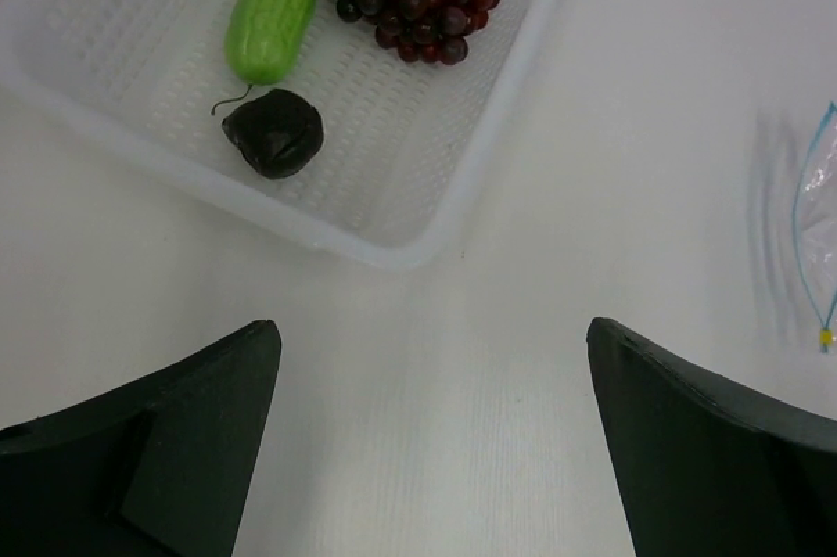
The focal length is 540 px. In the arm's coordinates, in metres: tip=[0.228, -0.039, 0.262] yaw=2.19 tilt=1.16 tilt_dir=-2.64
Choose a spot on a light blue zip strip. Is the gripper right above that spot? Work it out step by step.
Light blue zip strip: pixel (826, 333)
Where the gripper would land: (347, 385)
Offset right in the picture ≈ 0.375 m
Offset up in the picture ≈ 0.042 m
Picture right, in the arm's axes = (cos(yaw), sin(yaw)) = (cos(2.19), sin(2.19)) = (-0.580, 0.814)
Picture up, in the arm's axes = (-sin(yaw), cos(yaw)) = (-0.814, -0.580)
Move = offset right × picture right + offset up × picture up = 0.375 × (-0.580, 0.814) + 0.042 × (-0.814, -0.580) = (-0.252, 0.281) m
Target = tip + move = (0.228, -0.039) + (-0.252, 0.281) = (-0.024, 0.242) m
Distance to move = √((-0.252)² + 0.281²) = 0.377 m
Lined up (within 0.02 m)? 0.377 ≥ 0.02, so no
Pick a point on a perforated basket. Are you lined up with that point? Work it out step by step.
Perforated basket: pixel (108, 38)
Where the gripper would land: (347, 385)
Offset right in the picture ≈ -0.170 m
Offset up in the picture ≈ 0.215 m
Picture right, in the arm's axes = (cos(yaw), sin(yaw)) = (cos(2.19), sin(2.19)) = (-0.580, 0.814)
Picture up, in the arm's axes = (-sin(yaw), cos(yaw)) = (-0.814, -0.580)
Move = offset right × picture right + offset up × picture up = -0.170 × (-0.580, 0.814) + 0.215 × (-0.814, -0.580) = (-0.076, -0.263) m
Target = tip + move = (0.228, -0.039) + (-0.076, -0.263) = (0.152, -0.302) m
Distance to move = √((-0.076)² + (-0.263)²) = 0.274 m
Lined up (within 0.02 m)? 0.274 ≥ 0.02, so no
